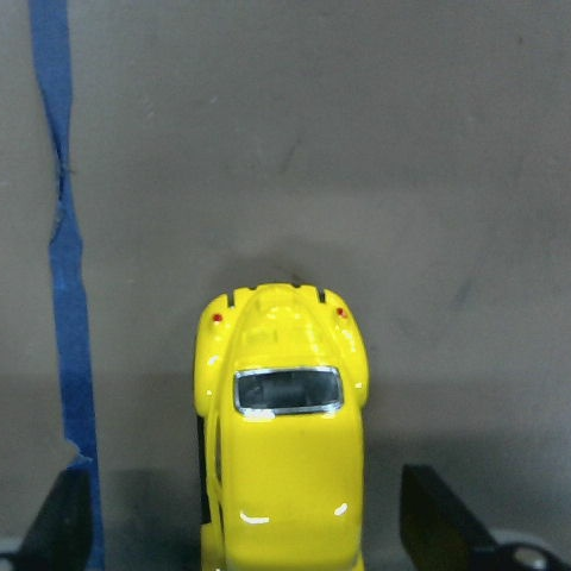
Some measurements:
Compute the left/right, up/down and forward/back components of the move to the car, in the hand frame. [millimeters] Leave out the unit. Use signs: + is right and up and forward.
(8, 43, -16)

